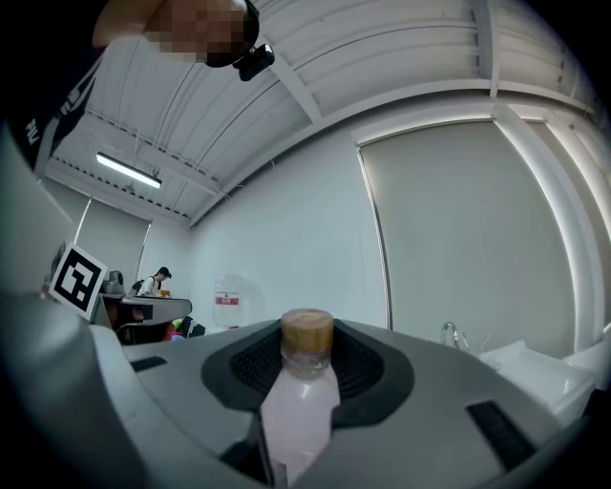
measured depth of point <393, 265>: 0.82 meters.
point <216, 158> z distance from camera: 1.68 meters.
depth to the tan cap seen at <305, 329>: 0.08 meters.
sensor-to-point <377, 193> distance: 1.02 meters.
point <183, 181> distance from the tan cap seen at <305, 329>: 3.18 meters.
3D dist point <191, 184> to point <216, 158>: 0.94 meters.
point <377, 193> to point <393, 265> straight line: 0.57 meters.
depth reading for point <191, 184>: 2.12 meters.
